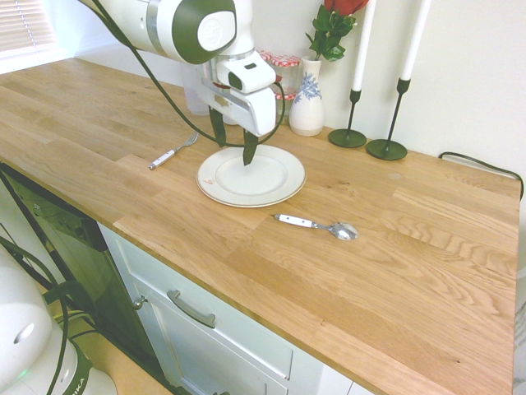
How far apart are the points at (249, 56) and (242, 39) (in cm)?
2.9
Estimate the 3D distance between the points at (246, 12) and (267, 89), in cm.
11.1
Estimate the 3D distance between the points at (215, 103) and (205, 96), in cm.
3.4
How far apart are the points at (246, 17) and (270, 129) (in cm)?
17.0
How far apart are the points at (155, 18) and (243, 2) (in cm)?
12.7
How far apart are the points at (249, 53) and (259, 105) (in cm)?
8.1
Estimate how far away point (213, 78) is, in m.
0.529
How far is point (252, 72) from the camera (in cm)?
49.8
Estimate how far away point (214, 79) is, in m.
0.528
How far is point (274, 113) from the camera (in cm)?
53.5
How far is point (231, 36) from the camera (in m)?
0.435
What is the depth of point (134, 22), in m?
0.423
